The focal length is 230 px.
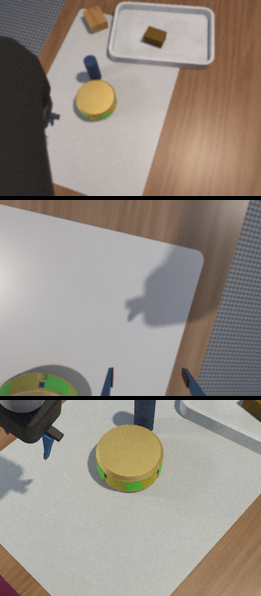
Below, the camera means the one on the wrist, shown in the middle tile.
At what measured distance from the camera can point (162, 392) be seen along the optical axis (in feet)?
0.888

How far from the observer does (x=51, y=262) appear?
0.197 metres

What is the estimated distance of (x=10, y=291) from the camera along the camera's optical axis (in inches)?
7.67

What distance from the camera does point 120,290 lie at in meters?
0.221

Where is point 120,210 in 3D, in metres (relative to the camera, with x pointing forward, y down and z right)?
(0.201, -0.078, -0.009)

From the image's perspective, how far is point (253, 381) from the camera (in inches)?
47.65

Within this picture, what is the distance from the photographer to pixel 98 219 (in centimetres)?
19.8

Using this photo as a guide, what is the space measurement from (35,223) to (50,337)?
0.104 m

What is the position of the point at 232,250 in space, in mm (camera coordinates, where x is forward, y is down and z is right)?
(243, -50, 107)

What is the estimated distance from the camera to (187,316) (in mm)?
252

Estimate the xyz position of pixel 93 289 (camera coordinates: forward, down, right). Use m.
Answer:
(0.214, -0.008, -0.035)

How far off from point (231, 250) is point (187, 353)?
12.2 cm

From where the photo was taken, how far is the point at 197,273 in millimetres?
238

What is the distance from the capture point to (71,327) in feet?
0.719
